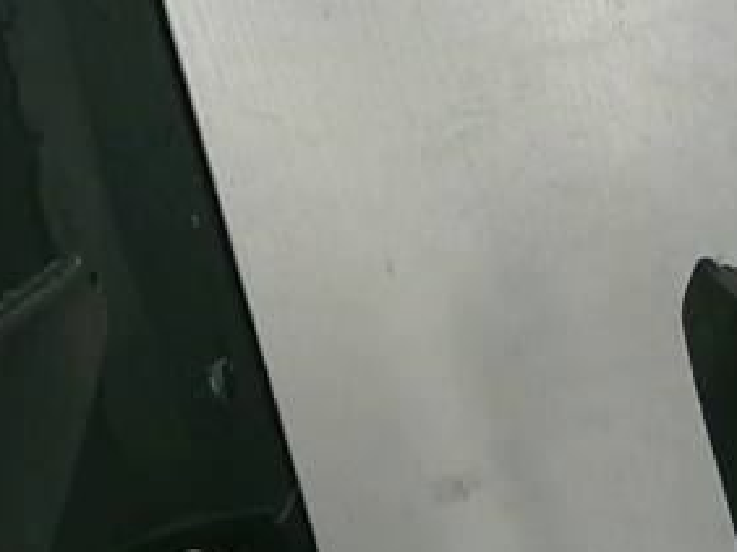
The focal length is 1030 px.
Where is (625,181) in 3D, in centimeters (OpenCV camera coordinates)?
(9.6, -3.5, 38.0)

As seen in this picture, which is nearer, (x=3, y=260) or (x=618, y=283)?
(x=618, y=283)

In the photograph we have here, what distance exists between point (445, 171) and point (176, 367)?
12.9cm

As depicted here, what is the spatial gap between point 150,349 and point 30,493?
0.927 ft

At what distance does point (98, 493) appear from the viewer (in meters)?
0.416

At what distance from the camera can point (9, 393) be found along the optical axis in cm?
12.1

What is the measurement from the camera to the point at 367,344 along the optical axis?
398mm

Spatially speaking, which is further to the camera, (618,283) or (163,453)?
(163,453)

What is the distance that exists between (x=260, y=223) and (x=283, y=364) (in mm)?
55

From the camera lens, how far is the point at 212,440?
1.344 ft

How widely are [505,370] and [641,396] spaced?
5.1 centimetres

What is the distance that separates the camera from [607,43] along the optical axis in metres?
0.376

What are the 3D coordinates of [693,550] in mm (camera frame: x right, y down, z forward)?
(120, 100, 390)

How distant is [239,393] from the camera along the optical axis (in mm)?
407

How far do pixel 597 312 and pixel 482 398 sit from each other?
54 mm

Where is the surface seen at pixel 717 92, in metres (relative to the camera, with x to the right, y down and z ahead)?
(0.129, -0.068, 0.373)

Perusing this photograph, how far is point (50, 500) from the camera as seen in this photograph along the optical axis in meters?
0.139

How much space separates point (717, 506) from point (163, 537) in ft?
0.679

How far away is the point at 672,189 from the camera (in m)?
0.378

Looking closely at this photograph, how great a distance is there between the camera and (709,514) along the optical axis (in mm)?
388
